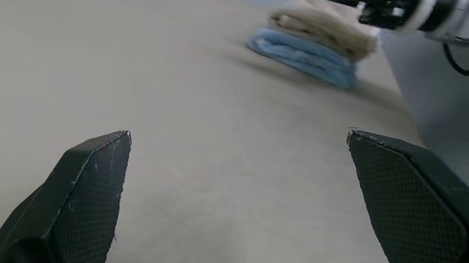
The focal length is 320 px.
> Should the camera pan left to bring the light blue towel at (x=310, y=58) to the centre of the shot?
No
> Going by the picture, should the beige towel at (x=325, y=22) be shifted right or left to make it less off-centre?
Left
> Moving the beige towel at (x=325, y=22) away from the photo's centre by pulling: which side is the puller on, right or left?
Right
